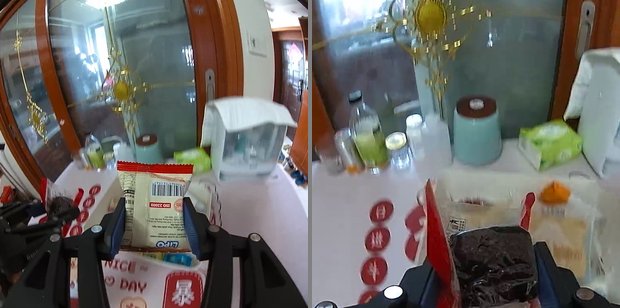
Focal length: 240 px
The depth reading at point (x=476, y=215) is 16 in.
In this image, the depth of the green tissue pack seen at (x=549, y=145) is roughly 20 in.
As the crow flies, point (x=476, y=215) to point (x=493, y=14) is 16 in.
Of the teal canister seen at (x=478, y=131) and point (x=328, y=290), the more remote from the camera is the teal canister seen at (x=478, y=131).
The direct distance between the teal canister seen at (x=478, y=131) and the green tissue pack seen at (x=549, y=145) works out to 6 in.
